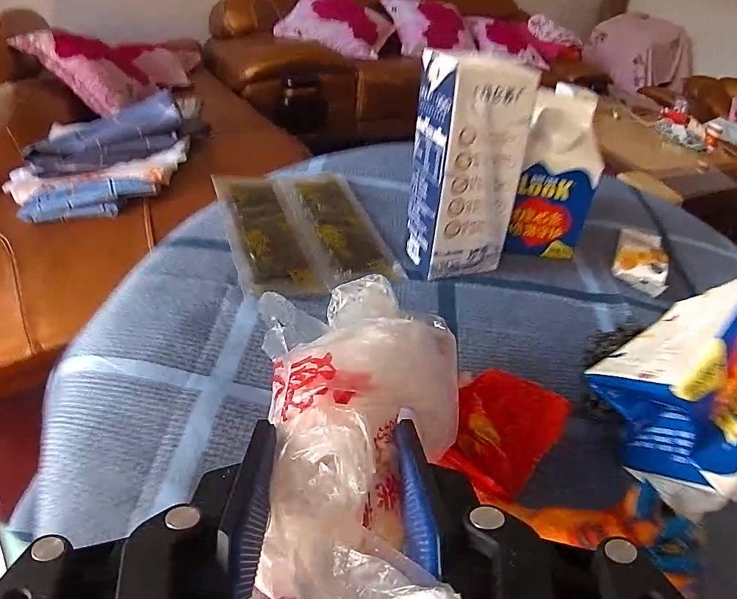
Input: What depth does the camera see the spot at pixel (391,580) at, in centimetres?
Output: Estimated at 8.0cm.
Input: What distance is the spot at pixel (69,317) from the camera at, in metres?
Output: The camera is 0.612m from the spot at pixel (69,317).
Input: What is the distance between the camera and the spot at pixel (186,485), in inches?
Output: The camera is 6.0in from the spot at pixel (186,485).
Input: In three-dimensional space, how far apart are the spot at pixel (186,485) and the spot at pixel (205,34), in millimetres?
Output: I'd say 2584mm.
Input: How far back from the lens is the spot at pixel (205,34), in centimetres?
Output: Approximately 207.2cm.
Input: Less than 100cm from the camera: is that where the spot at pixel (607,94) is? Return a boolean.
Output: False
